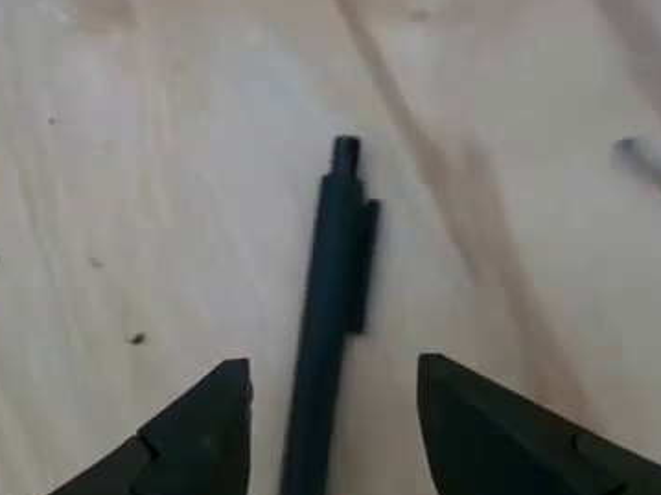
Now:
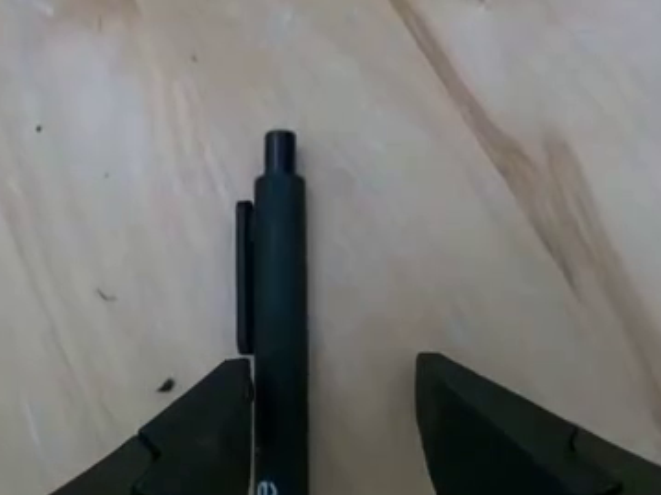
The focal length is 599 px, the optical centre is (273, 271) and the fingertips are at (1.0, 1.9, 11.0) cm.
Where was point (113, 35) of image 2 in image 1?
[115, 44]
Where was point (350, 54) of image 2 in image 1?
[308, 67]
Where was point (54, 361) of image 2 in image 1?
[54, 315]
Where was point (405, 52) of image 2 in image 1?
[354, 65]
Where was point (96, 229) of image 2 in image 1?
[91, 207]
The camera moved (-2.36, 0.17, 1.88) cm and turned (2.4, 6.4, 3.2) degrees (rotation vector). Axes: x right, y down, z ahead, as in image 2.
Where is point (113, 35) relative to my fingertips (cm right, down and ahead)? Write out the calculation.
Match in image 1: (115, 44)
Lens distortion: small
With the camera's turn undone = (115, 44) rotated by (-2.4, -6.4, -3.2) degrees = (32, 76)
Disparity in x = 32 - 113 = -81 px
Pixels from centre = 32 - 273 = -241 px
Depth = (focal length × move right - pixels from centre × move ahead) / disparity = (599 × (-2.36) - (-241) × 1.88) / (-81) = (-1413.64 - (-453.08)) / (-81) = -960.56 / (-81) = 11.9 cm
Right of the camera = (x - centre x) × depth / focal length = (113 - 273) × 11.9 / 599 = -3.2 cm
Down from the camera = (y - centre y) × depth / focal length = (35 - 271) × 11.9 / 599 = -4.7 cm
Offset = (right, down, depth) - fingertips = (-3.2, -4.7, 11.9) - (1.0, 1.9, 11.0) = (-4.2, -6.6, 0.9) cm
Between the fingers? no
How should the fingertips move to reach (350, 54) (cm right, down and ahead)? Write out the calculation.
Match in image 1: (308, 67)
Lens distortion: small
With the camera's turn undone = (308, 67) rotated by (-2.4, -6.4, -3.2) degrees = (230, 95)
Disparity in x = 230 - 350 = -120 px
Pixels from centre = 230 - 273 = -43 px
Depth = (focal length × move right - pixels from centre × move ahead) / disparity = (599 × (-2.36) - (-43) × 1.88) / (-120) = (-1413.64 - (-80.84)) / (-120) = -1332.8 / (-120) = 11.1 cm
Right of the camera = (x - centre x) × depth / focal length = (350 - 273) × 11.1 / 599 = 1.4 cm
Down from the camera = (y - centre y) × depth / focal length = (54 - 271) × 11.1 / 599 = -4.0 cm
Offset = (right, down, depth) - fingertips = (1.4, -4.0, 11.1) - (1.0, 1.9, 11.0) = (0.4, -5.9, 0.1) cm
Between the fingers? no
